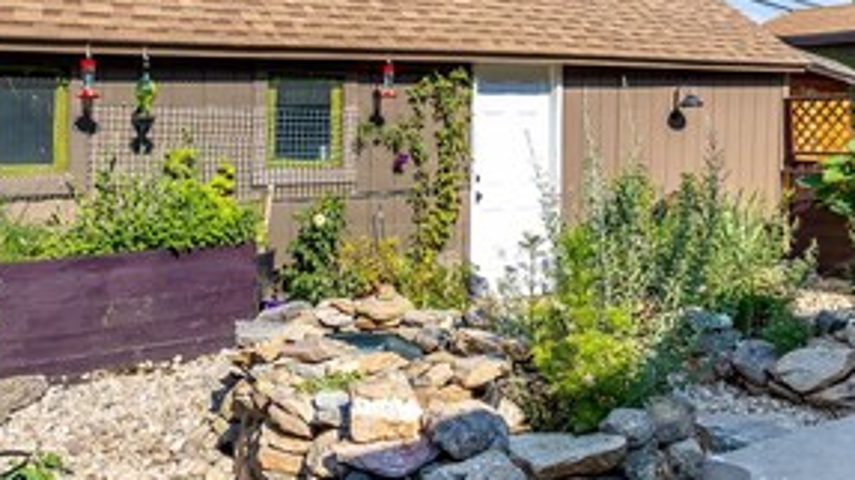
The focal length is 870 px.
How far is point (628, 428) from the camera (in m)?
3.472
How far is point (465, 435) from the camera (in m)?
3.217
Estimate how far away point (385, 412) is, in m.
3.270
